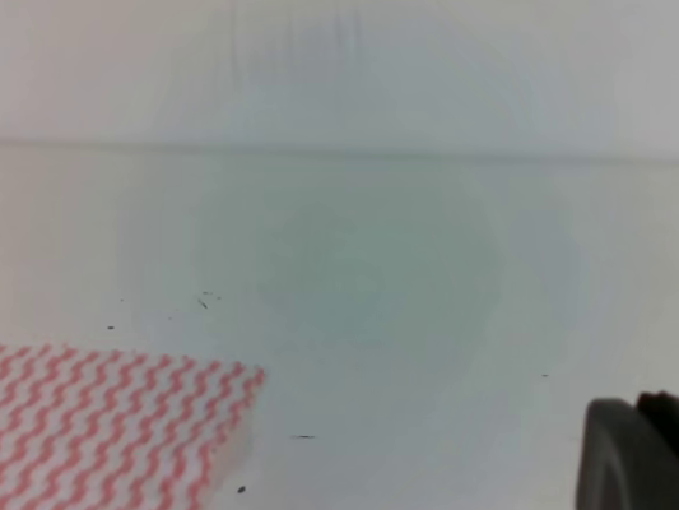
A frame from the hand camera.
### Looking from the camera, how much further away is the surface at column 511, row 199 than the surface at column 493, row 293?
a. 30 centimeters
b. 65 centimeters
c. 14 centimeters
c

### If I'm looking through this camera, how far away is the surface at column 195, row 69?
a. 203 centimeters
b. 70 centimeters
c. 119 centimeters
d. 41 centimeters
b

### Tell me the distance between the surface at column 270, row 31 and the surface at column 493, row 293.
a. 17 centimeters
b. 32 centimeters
b

